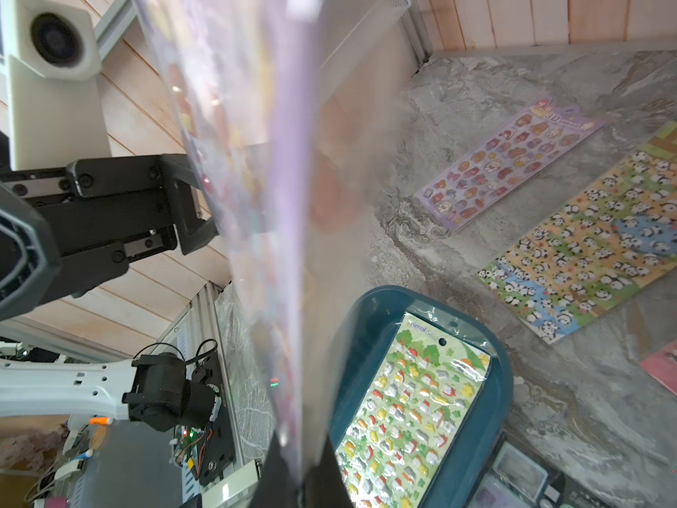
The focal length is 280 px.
1. What depth would a depth sensor at the camera report for pixel (565, 329)? Roughly is fine.
11 inches.
2. Kindly provide the distance between pixel (570, 86) and pixel (221, 465). Roughly is fine.
27 inches.
3. How far away from the viewer does pixel (138, 187) sit? Roughly is fine.
6 inches.
4. Pixel (570, 86) or pixel (177, 319): which one is nearer the camera?
Pixel (570, 86).
5. Tell me the distance from the viewpoint to pixel (439, 67). Roughly is fine.
24 inches.
